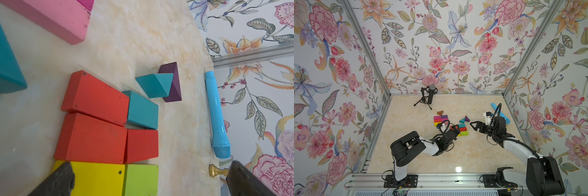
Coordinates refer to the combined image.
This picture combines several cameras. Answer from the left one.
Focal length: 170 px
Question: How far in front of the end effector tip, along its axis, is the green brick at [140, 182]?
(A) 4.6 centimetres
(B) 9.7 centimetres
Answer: (A) 4.6 centimetres

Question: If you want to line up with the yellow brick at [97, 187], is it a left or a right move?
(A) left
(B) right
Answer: (A) left

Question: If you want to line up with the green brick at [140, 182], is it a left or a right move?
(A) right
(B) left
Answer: (B) left

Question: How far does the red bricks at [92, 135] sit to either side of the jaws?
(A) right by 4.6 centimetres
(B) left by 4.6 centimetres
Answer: (B) left by 4.6 centimetres

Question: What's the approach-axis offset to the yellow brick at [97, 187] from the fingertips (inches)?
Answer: 0.7 inches

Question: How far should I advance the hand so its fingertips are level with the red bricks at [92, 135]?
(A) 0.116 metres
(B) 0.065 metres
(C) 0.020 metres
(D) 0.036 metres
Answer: (D) 0.036 metres

